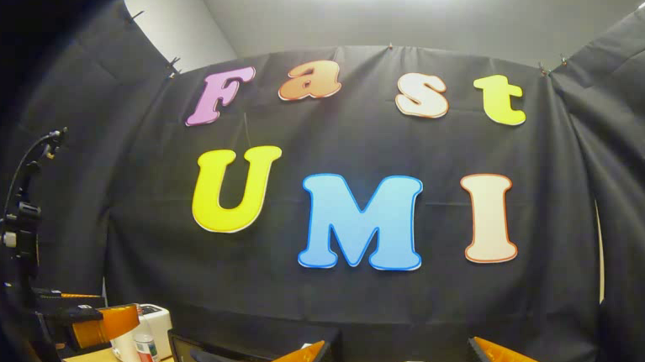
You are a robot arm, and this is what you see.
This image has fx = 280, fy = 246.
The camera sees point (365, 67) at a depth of 94 cm.
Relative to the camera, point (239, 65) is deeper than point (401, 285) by 54 cm.
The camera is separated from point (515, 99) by 75 cm.
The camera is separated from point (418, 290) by 57 cm.
